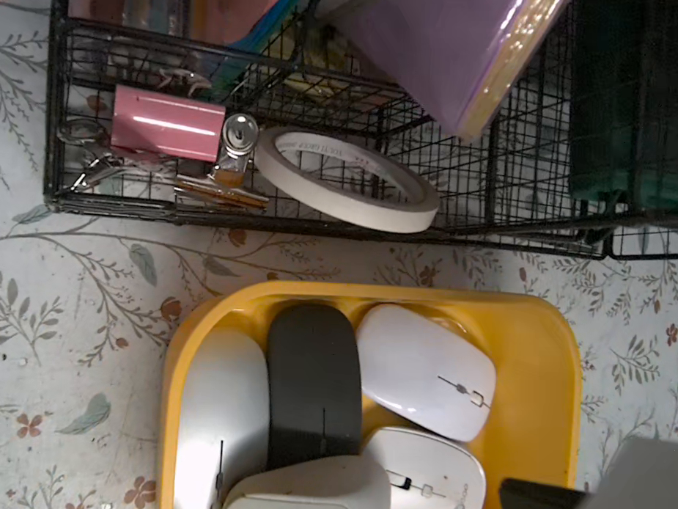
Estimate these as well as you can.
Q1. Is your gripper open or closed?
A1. Can't tell; too little of it is in view

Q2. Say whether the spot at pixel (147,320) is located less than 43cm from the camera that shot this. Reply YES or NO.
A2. YES

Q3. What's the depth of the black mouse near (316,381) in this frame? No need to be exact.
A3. The black mouse near (316,381) sits about 27cm away.

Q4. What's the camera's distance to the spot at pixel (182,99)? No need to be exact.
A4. Around 20cm.

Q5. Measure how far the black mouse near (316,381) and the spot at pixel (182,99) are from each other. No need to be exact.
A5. About 15cm.

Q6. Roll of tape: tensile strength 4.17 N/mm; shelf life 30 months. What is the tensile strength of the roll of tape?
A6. 4.17 N/mm

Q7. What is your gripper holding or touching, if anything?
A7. Nothing that can be seen

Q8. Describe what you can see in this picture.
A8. A yellow tray holding several white, silver and black computer mice sits on a floral-patterned surface, next to a black wire basket with a roll of tape, metal clips and other items.

